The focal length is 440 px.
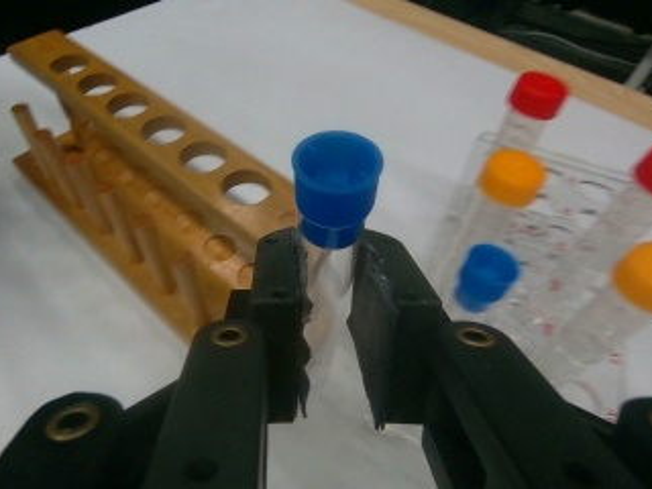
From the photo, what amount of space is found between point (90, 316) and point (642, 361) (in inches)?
12.14

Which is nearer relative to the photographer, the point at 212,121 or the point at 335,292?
the point at 335,292

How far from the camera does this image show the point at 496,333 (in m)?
0.075

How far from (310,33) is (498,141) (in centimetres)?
32.3

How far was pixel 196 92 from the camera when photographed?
0.383 m

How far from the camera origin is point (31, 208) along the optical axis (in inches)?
11.20

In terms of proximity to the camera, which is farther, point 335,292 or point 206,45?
point 206,45

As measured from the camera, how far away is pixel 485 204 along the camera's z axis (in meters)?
0.173

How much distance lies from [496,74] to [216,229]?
327 mm

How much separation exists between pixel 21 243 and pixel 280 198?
0.629ft

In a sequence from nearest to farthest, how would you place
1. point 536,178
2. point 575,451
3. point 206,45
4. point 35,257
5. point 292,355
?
point 575,451 → point 292,355 → point 536,178 → point 35,257 → point 206,45

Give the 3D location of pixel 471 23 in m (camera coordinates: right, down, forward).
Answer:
(0.496, -0.762, 1.574)

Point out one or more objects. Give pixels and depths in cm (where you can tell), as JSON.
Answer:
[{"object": "blue cap", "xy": [337, 204], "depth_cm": 6.9}, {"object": "clear rack", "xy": [565, 204]}, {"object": "wooden rack", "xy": [147, 174]}]

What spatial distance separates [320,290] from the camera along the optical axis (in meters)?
0.088

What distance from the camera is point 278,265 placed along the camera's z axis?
0.084 meters

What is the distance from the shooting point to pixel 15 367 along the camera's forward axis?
0.714 ft

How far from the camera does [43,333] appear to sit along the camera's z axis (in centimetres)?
23.1

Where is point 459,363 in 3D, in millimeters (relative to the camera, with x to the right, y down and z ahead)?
(19, 17, 66)
